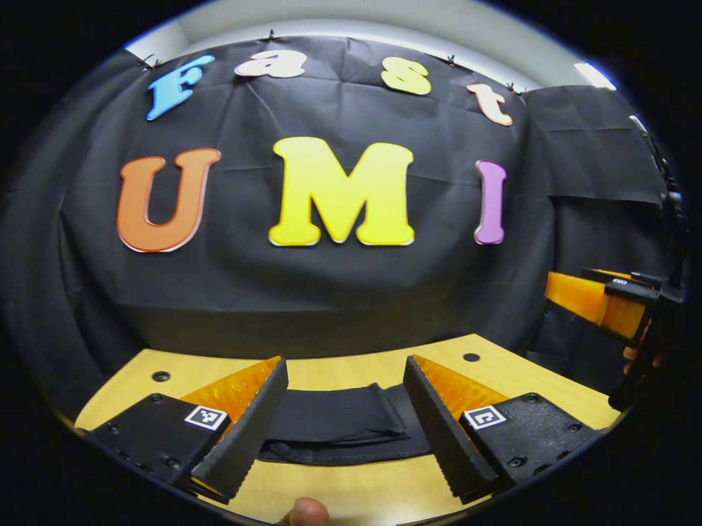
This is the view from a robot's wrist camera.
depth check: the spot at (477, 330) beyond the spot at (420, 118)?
Yes
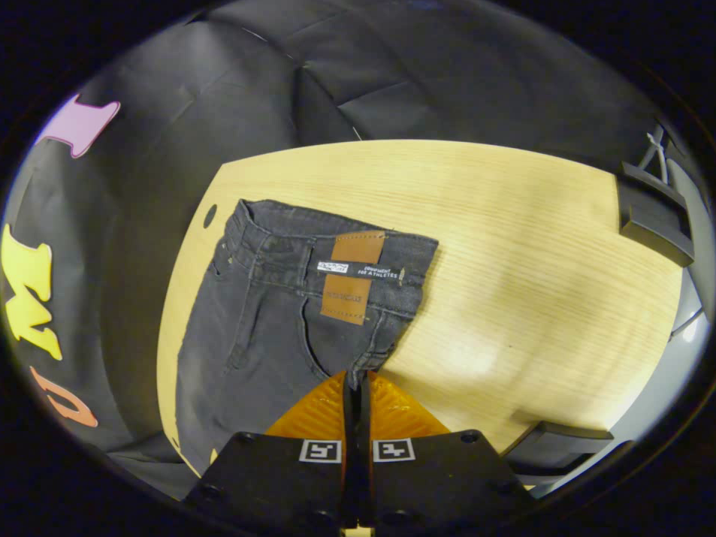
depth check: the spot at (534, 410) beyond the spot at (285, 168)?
No
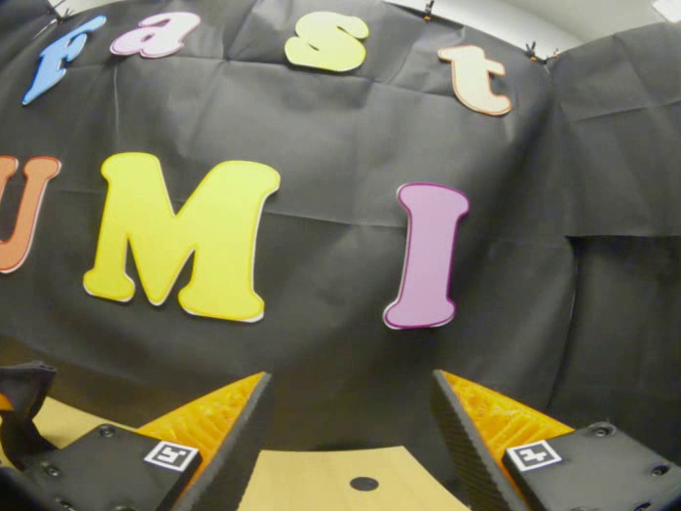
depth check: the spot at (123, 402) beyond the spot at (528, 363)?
No
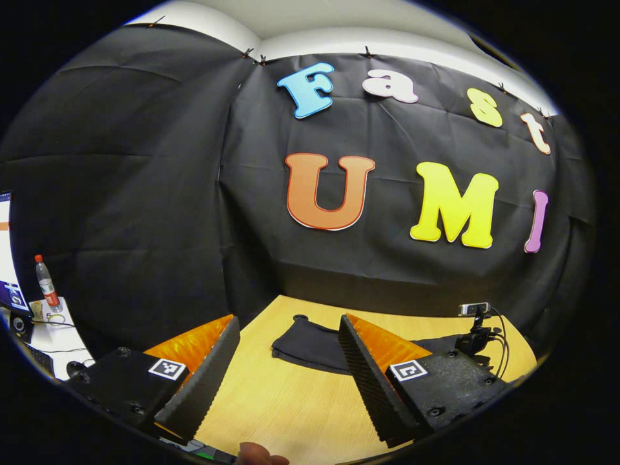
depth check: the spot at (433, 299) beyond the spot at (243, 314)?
No
